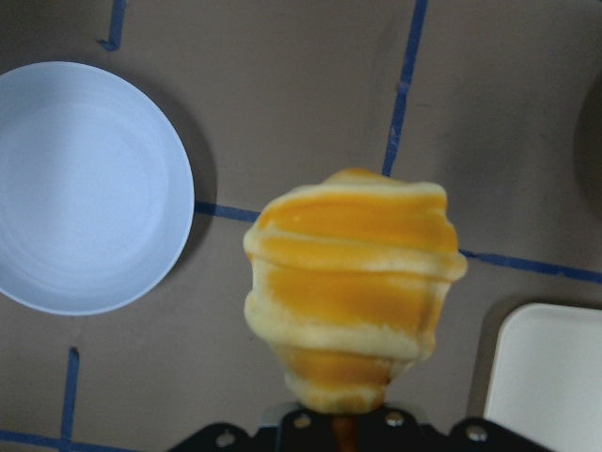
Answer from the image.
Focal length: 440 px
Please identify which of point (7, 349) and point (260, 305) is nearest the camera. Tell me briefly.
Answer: Measured from the camera, the closer of point (7, 349) and point (260, 305) is point (260, 305).
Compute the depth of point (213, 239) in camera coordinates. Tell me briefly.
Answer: Measured from the camera, point (213, 239) is 38.4 centimetres away.
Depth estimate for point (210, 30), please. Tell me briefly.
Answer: In this image, the depth of point (210, 30) is roughly 36.0 centimetres.
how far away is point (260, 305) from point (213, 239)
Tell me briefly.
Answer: Point (213, 239) and point (260, 305) are 27.5 centimetres apart.
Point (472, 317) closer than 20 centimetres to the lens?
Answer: nope
